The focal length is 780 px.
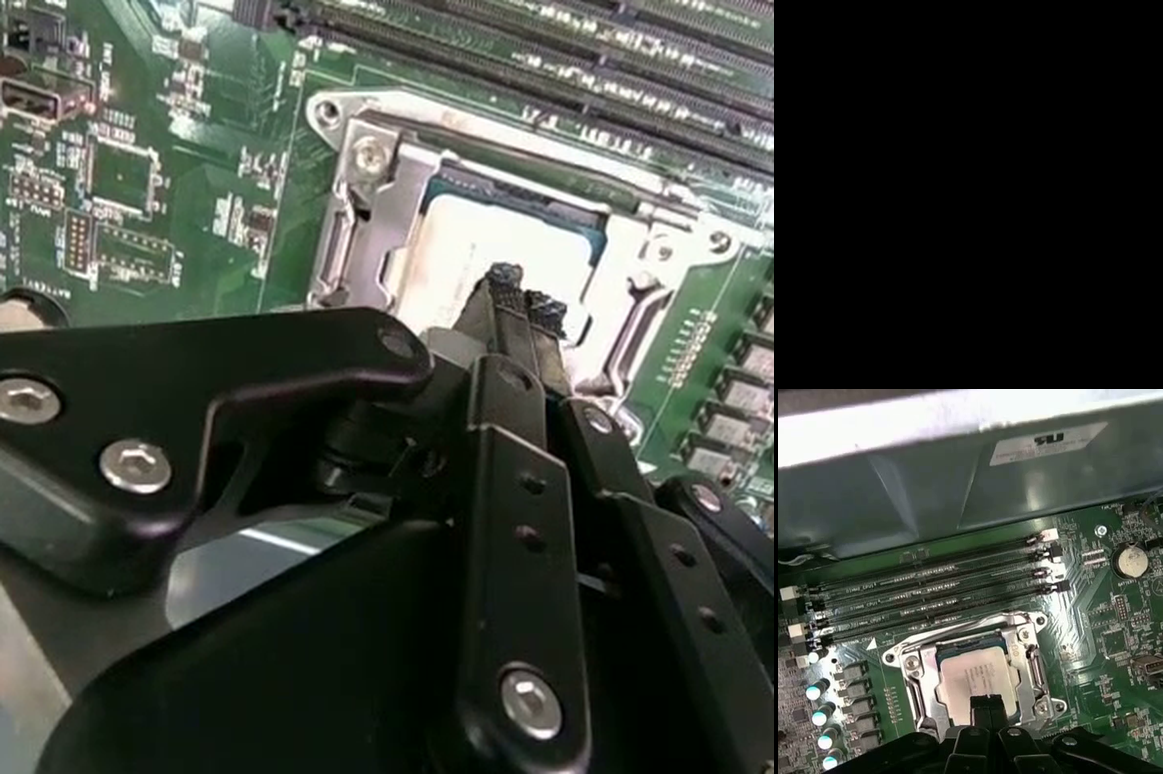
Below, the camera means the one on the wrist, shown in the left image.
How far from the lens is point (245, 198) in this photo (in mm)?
188

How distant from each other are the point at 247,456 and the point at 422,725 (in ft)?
0.140

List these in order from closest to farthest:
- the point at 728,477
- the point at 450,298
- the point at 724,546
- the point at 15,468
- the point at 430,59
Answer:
the point at 15,468 < the point at 724,546 < the point at 430,59 < the point at 450,298 < the point at 728,477

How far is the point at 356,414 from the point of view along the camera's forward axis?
106mm

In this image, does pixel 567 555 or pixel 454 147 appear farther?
pixel 454 147

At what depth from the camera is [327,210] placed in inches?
7.20

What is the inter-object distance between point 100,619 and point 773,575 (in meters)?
0.085

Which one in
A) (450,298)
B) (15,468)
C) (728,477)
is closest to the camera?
(15,468)

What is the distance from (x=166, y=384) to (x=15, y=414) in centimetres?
1.6

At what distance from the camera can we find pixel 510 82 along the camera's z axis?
0.532ft

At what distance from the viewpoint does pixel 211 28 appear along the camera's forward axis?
170 millimetres

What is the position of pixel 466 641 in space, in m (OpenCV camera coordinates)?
(0.007, 0.022, 0.066)

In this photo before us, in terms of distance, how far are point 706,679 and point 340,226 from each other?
133mm

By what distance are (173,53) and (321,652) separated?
0.149 m

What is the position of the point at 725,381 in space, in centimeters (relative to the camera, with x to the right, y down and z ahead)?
(8.4, -0.1, 18.6)

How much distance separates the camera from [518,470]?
0.092 metres

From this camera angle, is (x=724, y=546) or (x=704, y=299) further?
(x=704, y=299)

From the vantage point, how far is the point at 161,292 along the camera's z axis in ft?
0.669

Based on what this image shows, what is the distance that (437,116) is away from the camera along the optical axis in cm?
16.9

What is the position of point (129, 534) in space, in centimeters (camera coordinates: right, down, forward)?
(-2.2, 1.3, 6.9)

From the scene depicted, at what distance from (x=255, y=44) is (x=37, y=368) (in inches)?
4.56

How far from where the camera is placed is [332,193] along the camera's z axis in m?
0.178

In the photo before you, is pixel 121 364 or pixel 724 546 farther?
pixel 724 546
